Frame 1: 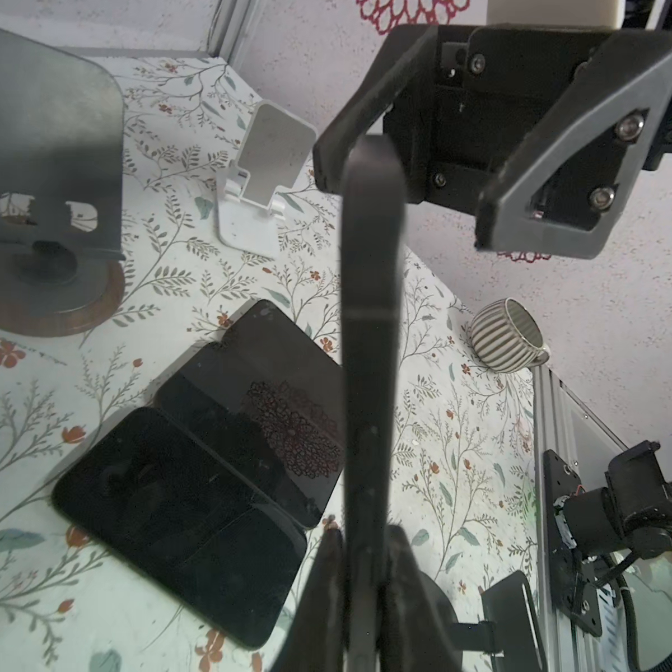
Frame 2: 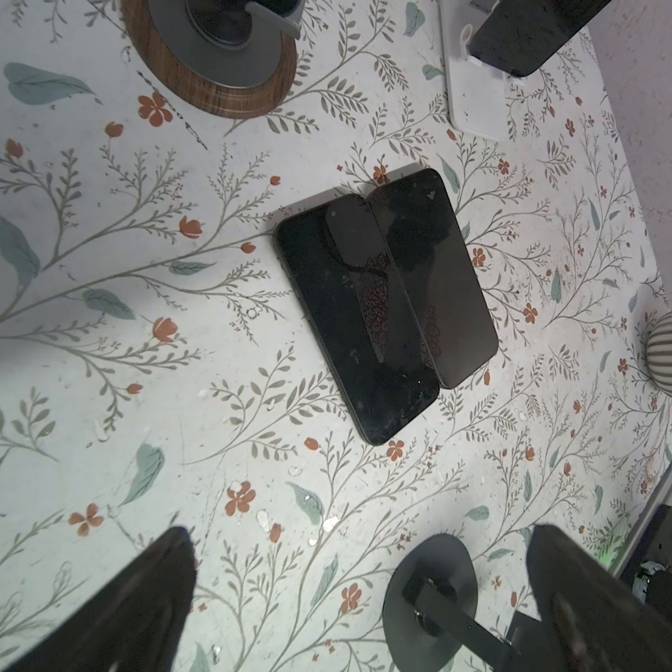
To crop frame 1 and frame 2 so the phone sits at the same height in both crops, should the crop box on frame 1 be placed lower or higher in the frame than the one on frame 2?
lower
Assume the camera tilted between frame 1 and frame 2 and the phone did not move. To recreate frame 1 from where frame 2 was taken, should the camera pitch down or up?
up
